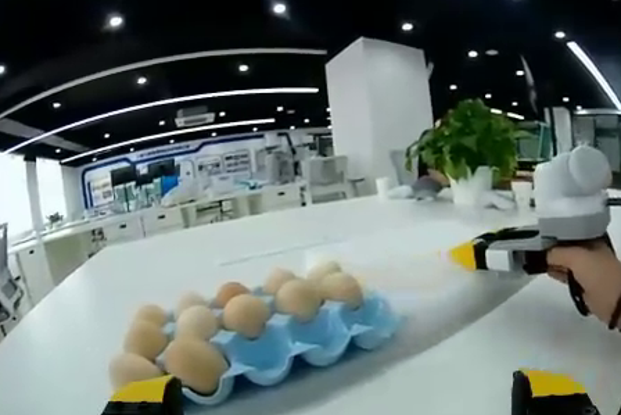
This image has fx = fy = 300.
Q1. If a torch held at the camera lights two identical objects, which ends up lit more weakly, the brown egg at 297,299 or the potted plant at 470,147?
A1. The potted plant.

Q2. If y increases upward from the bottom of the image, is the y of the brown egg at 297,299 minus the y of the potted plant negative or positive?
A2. Negative.

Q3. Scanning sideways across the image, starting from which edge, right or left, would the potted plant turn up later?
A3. Left.

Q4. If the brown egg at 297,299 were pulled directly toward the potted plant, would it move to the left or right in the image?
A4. Right.

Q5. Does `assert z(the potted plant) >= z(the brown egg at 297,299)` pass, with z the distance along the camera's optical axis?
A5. Yes.

